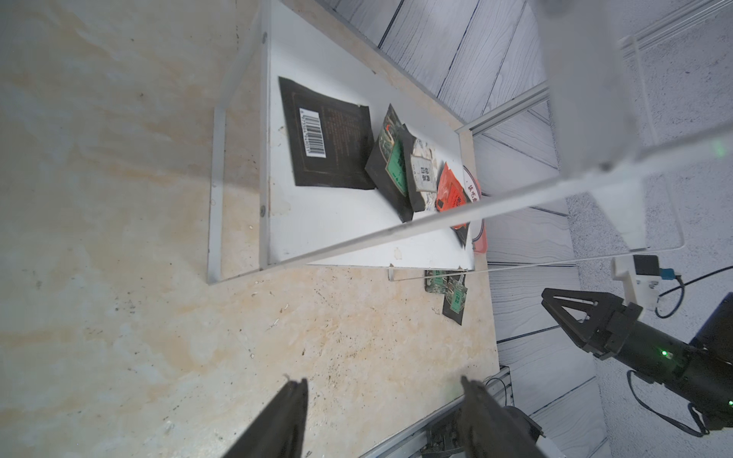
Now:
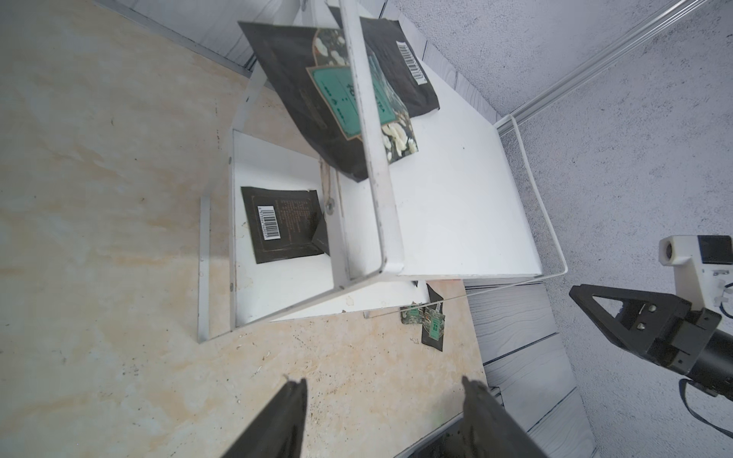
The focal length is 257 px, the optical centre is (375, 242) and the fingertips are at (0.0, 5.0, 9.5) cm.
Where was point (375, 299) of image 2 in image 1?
[422, 254]
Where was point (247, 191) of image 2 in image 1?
[287, 84]
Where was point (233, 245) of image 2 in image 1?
[266, 155]
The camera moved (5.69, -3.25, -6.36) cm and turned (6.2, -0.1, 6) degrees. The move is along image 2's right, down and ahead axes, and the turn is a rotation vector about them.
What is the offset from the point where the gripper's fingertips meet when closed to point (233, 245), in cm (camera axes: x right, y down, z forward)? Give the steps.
Same point in image 1: (266, 155)
Lens distortion: small, but non-square pixels can throw off triangulation
Depth by eye ≈ 24.6 cm
Right of the camera = (x − centre x) × depth / focal length = (233 − 375) × 24.6 / 257 = -13.6 cm
Down from the camera = (y − centre y) × depth / focal length = (245 − 242) × 24.6 / 257 = 0.3 cm
Offset = (right, down, depth) − fingertips = (-13.6, 0.3, 24.6) − (0.0, 5.0, 9.5) = (-13.6, -4.7, 15.1) cm
Between the fingers? no
